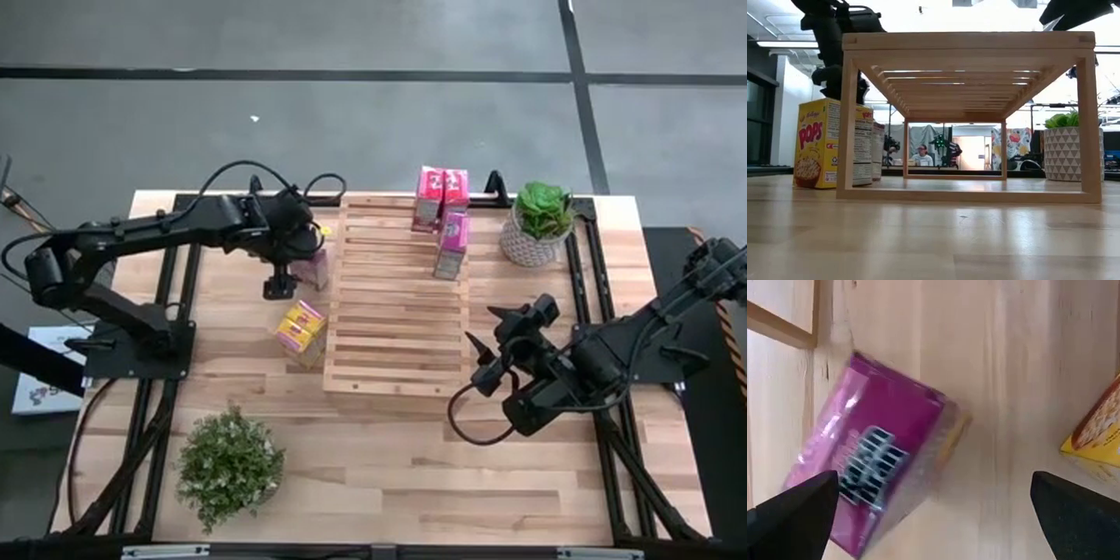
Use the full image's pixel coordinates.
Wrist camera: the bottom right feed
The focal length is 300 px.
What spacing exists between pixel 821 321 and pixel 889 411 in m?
0.176

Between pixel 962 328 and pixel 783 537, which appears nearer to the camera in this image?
pixel 783 537

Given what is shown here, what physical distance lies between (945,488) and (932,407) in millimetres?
139

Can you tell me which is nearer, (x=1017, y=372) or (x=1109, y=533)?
(x=1109, y=533)

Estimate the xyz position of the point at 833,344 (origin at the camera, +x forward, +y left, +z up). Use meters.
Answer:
(0.243, 0.082, 0.062)

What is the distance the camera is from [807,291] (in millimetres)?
245

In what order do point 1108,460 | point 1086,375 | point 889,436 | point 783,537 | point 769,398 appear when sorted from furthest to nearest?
1. point 769,398
2. point 1086,375
3. point 1108,460
4. point 889,436
5. point 783,537

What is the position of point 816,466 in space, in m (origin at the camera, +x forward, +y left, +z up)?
(0.114, 0.046, -0.018)

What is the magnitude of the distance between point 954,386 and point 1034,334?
2.64 inches

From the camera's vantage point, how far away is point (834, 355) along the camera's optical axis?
9.58 inches

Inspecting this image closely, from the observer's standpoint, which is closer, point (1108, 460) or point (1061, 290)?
point (1108, 460)

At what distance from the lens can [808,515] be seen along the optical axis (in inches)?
3.08

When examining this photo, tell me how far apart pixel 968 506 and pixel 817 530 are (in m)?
0.161

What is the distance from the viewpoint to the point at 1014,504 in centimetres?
22.5

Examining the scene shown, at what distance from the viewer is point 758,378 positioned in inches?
9.91

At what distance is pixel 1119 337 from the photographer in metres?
0.217

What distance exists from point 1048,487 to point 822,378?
0.203 meters

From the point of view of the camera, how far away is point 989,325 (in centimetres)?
22.8

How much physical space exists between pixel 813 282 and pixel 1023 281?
0.164 m

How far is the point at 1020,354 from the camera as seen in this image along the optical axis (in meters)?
0.225

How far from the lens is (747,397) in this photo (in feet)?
0.830

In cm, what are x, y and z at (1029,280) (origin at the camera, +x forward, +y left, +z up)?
(22.5, -6.8, 10.0)

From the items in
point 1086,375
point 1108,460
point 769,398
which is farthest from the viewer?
point 769,398
